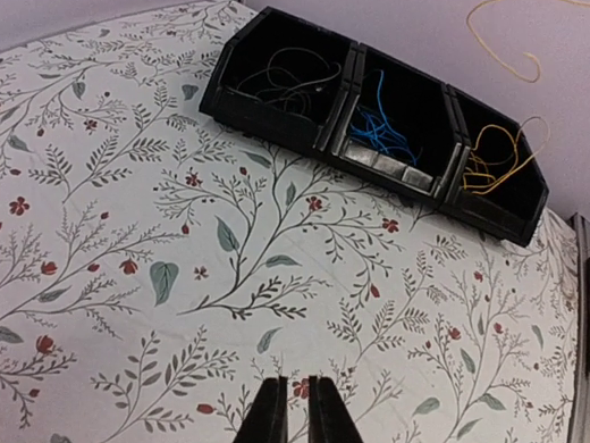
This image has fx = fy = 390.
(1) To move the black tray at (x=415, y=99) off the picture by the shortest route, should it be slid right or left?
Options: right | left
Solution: right
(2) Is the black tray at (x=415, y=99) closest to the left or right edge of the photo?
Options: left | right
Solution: right
